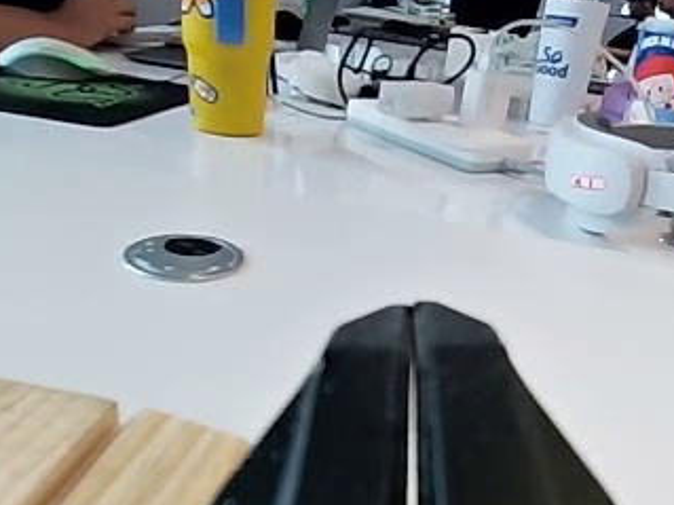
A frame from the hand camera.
What's the 3D distance the point at x=113, y=358 to the point at x=584, y=53 in metres? Tell me briefly.
roughly 0.801 meters
Work out which of the point at x=72, y=318 and the point at x=584, y=53 is closer to the camera. Answer in a sentence.
It looks like the point at x=72, y=318 is nearer.
What's the depth to the point at x=237, y=89 in metres? Answer in a sentence.
The camera is 0.612 meters from the point at x=237, y=89.
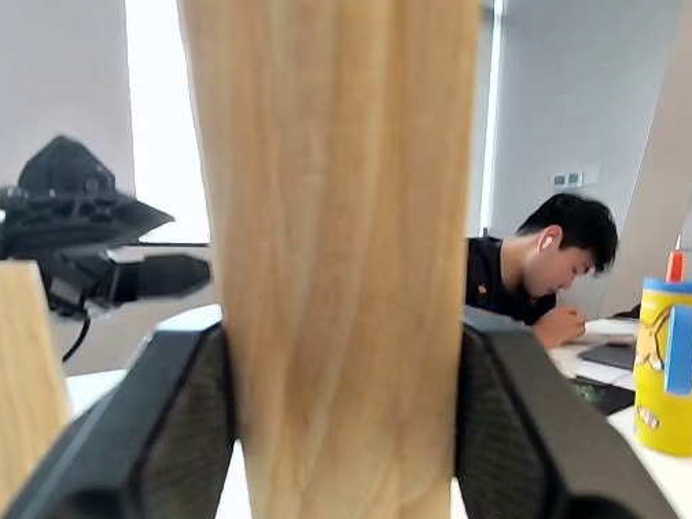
What's the 3D distance the point at x=337, y=275 to the point at x=50, y=199 in metres? Tell me briefly.
roughly 0.239 meters
What's the depth to the point at x=251, y=2 in metres? Answer in a sentence.
The camera is 0.064 meters from the point at x=251, y=2.
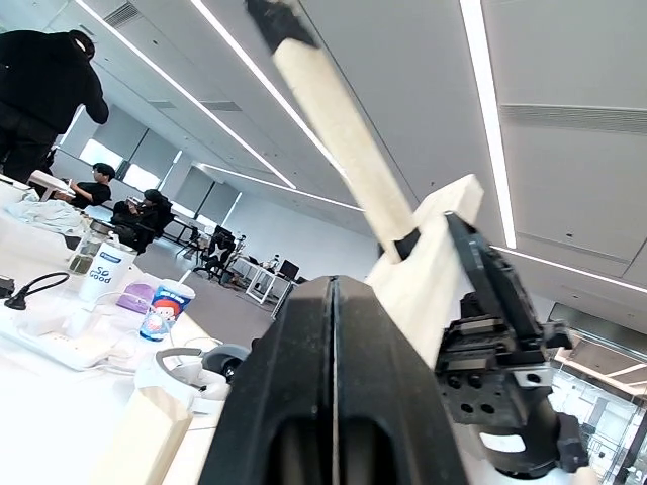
What's the 3D distance the point at x=451, y=361 to the point at x=566, y=67 in metres? Tell me briefly.
roughly 2.297 meters
What's the depth to the point at x=566, y=67 in metres? Answer in a sentence.
The camera is 1.710 meters from the point at x=566, y=67.
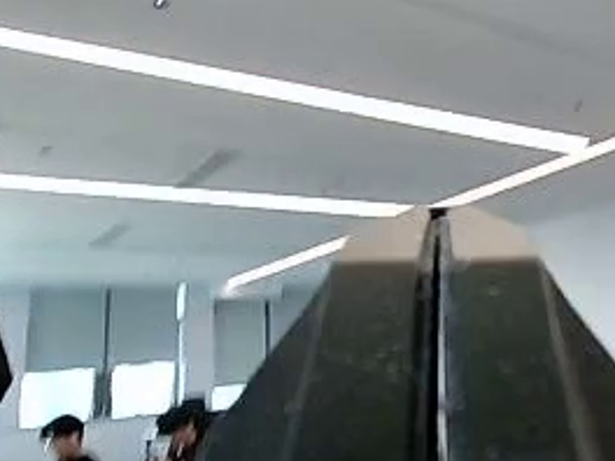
What's the 3D distance the point at x=499, y=455 to the point at x=394, y=294 in metres? Tell me briefly.
roughly 0.021 meters
What's the depth to the point at x=355, y=247 in metres? Answer in a sentence.
The camera is 0.079 meters from the point at x=355, y=247.
